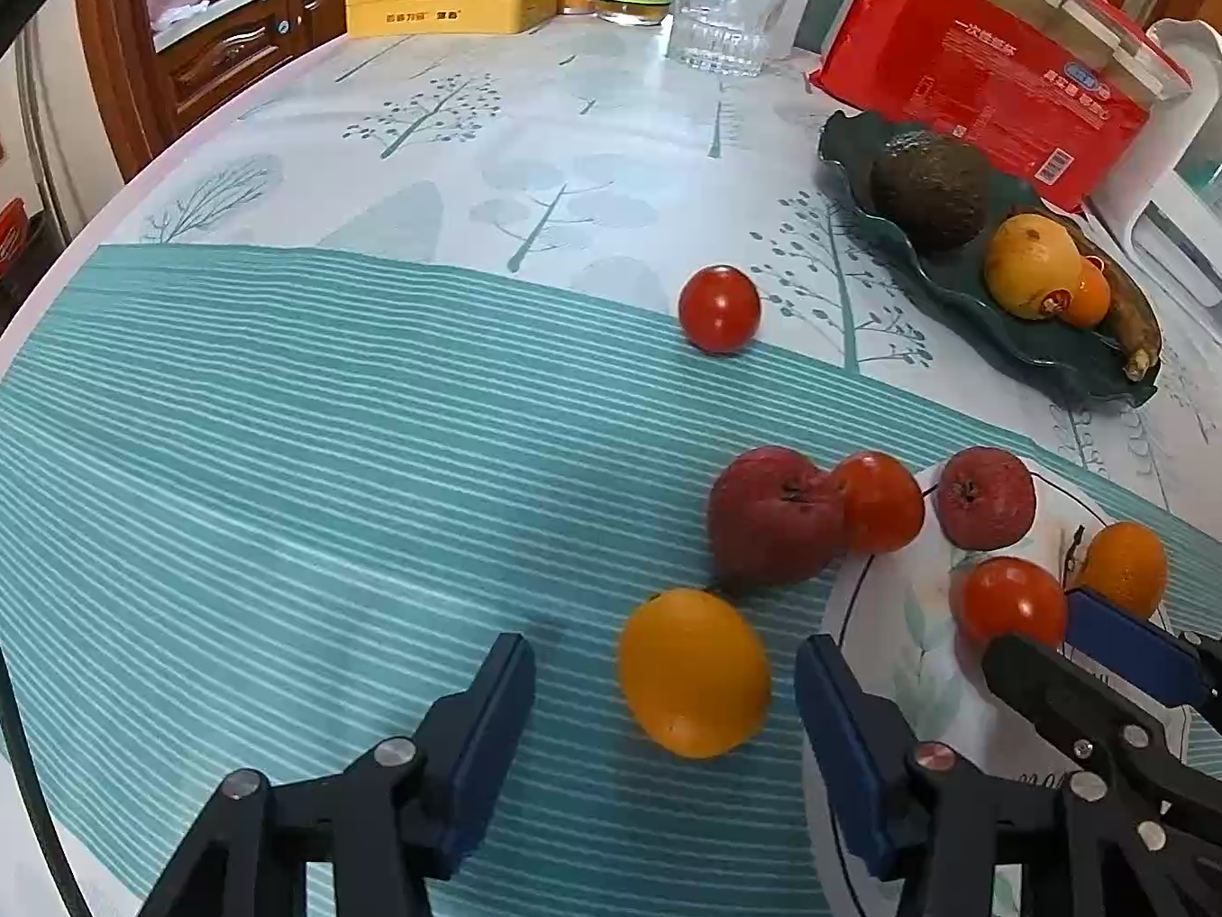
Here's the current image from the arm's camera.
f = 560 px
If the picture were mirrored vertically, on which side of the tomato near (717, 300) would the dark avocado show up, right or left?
Right
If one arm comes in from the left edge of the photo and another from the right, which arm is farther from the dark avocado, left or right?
Left
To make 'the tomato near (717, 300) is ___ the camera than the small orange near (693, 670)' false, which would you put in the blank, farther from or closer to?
Closer to
